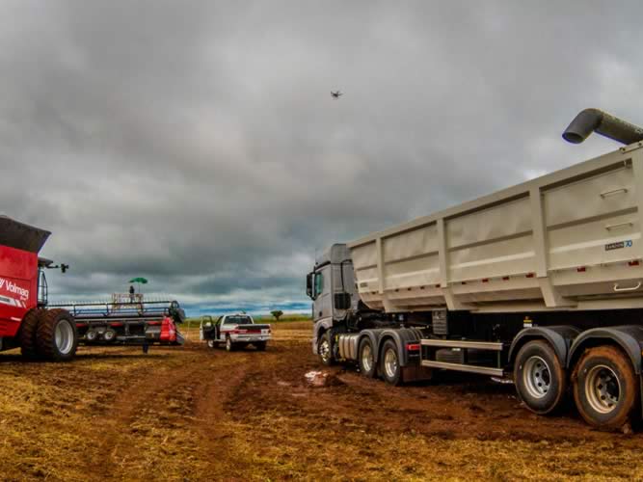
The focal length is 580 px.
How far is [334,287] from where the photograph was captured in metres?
16.1

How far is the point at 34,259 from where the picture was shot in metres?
15.8

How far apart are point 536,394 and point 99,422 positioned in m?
5.92

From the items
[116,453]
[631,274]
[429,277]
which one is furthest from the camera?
[429,277]

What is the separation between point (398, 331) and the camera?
12098 millimetres

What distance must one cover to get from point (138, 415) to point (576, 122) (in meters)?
8.53

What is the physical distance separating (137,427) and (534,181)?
6.40 metres

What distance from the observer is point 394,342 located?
12.0m

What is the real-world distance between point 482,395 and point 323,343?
686 centimetres

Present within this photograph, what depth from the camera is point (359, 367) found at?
1380cm

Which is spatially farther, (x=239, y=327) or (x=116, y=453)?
(x=239, y=327)

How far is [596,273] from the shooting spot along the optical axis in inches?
302

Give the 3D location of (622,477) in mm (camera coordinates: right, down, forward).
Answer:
(2581, 2036, 5116)

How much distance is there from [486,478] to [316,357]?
46.8 ft

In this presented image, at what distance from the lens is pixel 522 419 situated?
7828 mm

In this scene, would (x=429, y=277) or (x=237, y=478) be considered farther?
(x=429, y=277)

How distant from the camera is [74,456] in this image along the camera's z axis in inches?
224

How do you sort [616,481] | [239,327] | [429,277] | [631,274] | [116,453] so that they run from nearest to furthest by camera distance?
1. [616,481]
2. [116,453]
3. [631,274]
4. [429,277]
5. [239,327]

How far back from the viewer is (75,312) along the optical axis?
77.5 feet

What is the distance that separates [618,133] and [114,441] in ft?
30.6

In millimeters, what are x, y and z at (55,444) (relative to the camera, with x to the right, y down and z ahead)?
(-2840, 2177, 6078)

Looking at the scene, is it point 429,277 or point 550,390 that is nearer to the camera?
point 550,390

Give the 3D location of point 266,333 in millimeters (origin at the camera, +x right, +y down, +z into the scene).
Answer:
(-2291, 3823, 24015)
